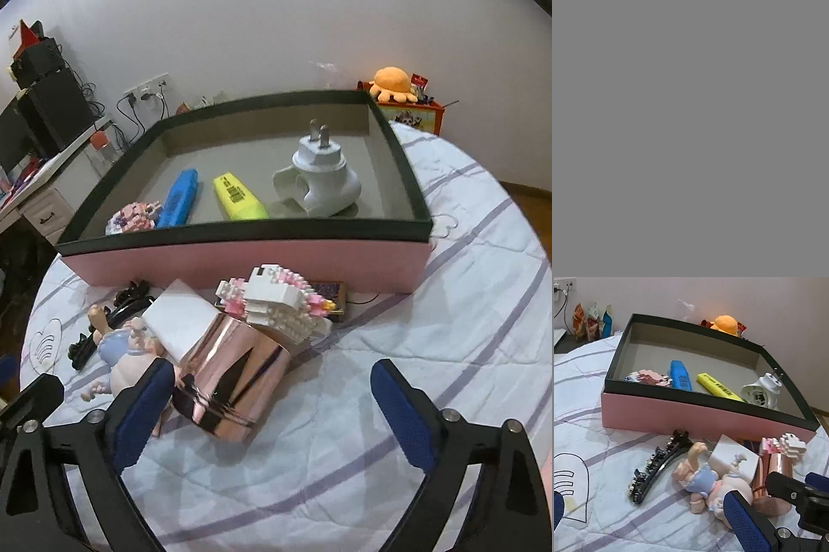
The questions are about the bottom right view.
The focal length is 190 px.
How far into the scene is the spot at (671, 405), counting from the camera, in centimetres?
Around 18.1cm.
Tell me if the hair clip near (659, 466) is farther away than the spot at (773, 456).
No
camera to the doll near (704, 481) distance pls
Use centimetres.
It's 15.6cm away.
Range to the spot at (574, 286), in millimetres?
Its depth is about 788mm.
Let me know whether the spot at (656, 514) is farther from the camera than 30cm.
No
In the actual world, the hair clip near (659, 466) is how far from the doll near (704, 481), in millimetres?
Close to 42mm.
